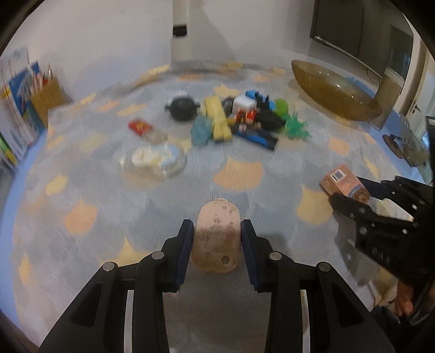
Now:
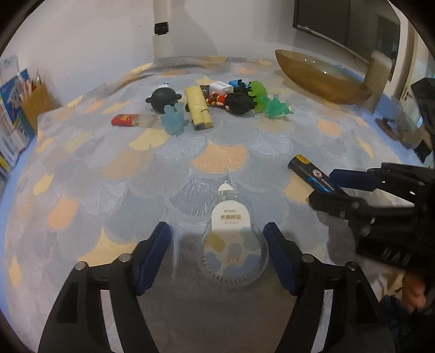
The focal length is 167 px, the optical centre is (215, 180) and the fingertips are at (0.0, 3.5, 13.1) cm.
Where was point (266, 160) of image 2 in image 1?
[280, 179]
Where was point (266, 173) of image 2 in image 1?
[280, 192]
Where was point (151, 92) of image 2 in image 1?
[169, 99]
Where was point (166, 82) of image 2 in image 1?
[184, 88]
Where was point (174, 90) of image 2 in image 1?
[193, 97]
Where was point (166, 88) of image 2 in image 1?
[186, 97]
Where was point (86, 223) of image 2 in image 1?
[107, 230]
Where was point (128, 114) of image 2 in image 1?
[145, 119]
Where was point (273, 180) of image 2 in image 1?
[285, 199]
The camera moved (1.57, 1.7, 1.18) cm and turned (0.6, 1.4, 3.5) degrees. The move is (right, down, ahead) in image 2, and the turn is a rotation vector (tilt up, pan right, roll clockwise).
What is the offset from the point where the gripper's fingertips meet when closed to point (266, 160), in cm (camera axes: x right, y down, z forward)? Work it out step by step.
In image 1: (280, 179)
Lens distortion: small
Without the rotation = (280, 179) rotated by (-0.6, -1.4, -3.5) degrees = (275, 177)
Disparity in y = 177 - 160 = 17 px
Pixels from centre = 177 - 180 = -3 px
Depth = (focal length · move down - pixels from centre · move ahead) / disparity = (167 · 1.7 - (-3) · 1.18) / 17 = (283.9 - (-3.54)) / 17 = 287.44 / 17 = 16.9 cm
Right of the camera ≈ 5.3 cm
Down from the camera ≈ -2.2 cm
Offset = (right, down, depth) - fingertips = (5.3, -2.2, 16.9) - (0.0, 3.5, 13.1) = (5.3, -5.7, 3.8) cm
Would the fingertips close on that exact spot? no
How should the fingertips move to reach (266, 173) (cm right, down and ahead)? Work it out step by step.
In image 1: (280, 192)
Lens distortion: small
Without the rotation = (280, 192) rotated by (-0.6, -1.4, -3.5) degrees = (276, 190)
Disparity in y = 190 - 173 = 17 px
Pixels from centre = 190 - 180 = 10 px
Depth = (focal length · move down - pixels from centre · move ahead) / disparity = (167 · 1.7 - 10 · 1.18) / 17 = (283.9 - 11.8) / 17 = 272.1 / 17 = 16.0 cm
Right of the camera = (x - centre x) · depth / focal length = (266 - 215) · 16.0 / 167 = 4.9 cm
Down from the camera = (y - centre y) · depth / focal length = (173 - 180) · 16.0 / 167 = -0.7 cm
Offset = (right, down, depth) - fingertips = (4.9, -0.7, 16.0) - (0.0, 3.5, 13.1) = (4.9, -4.2, 2.9) cm
Would the fingertips close on that exact spot? no
